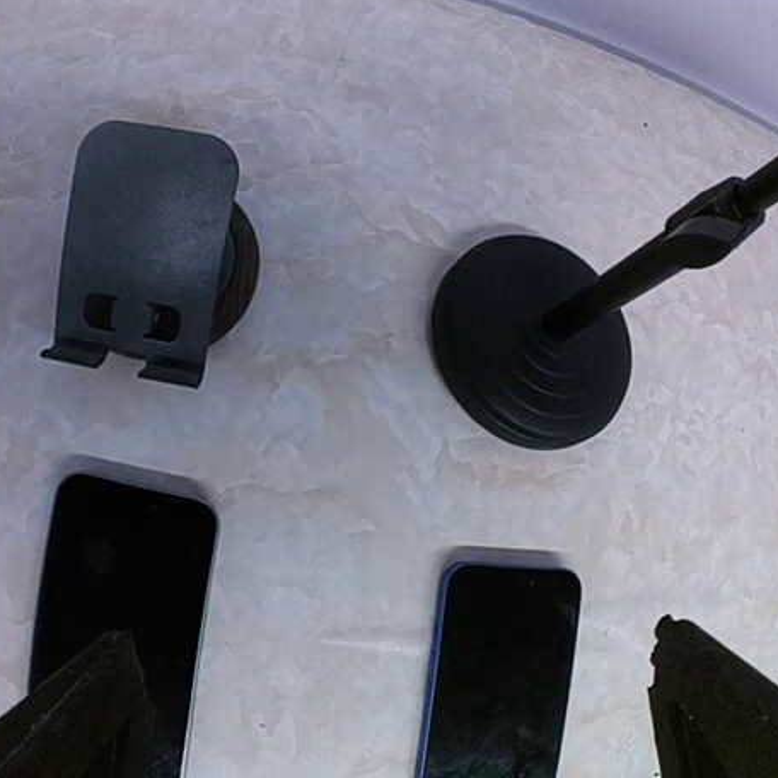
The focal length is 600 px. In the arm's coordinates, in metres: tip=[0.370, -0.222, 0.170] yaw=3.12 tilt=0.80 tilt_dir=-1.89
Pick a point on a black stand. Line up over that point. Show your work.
Black stand: at (531, 343)
Going straight down, the gripper lands at: (286, 597)
Error right in the picture ≈ 0.114 m
Error up in the picture ≈ 0.117 m
Picture right, in the arm's axes = (cos(yaw), sin(yaw)) = (cos(3.12), sin(3.12)) = (-1.000, 0.022)
Picture up, in the arm's axes = (-sin(yaw), cos(yaw)) = (-0.022, -1.000)
Move = error right × picture right + error up × picture up = 0.114 × (-1.000, 0.022) + 0.117 × (-0.022, -1.000) = (-0.117, -0.114) m
New position = tip + move = (0.370, -0.222) + (-0.117, -0.114) = (0.253, -0.336) m
Length of the move = √((-0.117)² + (-0.114)²) = 0.163 m
Already lined up (within 0.02 m)? 0.163 ≥ 0.02, so no
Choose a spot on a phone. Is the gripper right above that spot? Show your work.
Phone: at (509, 620)
Going straight down, the gripper lands at: (286, 597)
Error right in the picture ≈ 0.100 m
Error up in the picture ≈ -0.014 m
Picture right, in the arm's axes = (cos(yaw), sin(yaw)) = (cos(3.12), sin(3.12)) = (-1.000, 0.022)
Picture up, in the arm's axes = (-sin(yaw), cos(yaw)) = (-0.022, -1.000)
Move = error right × picture right + error up × picture up = 0.100 × (-1.000, 0.022) + (-0.014) × (-0.022, -1.000) = (-0.100, 0.016) m
New position = tip + move = (0.370, -0.222) + (-0.100, 0.016) = (0.270, -0.206) m
Length of the move = √((-0.100)² + 0.016²) = 0.101 m
Lined up (within 0.02 m)? 0.101 ≥ 0.02, so no
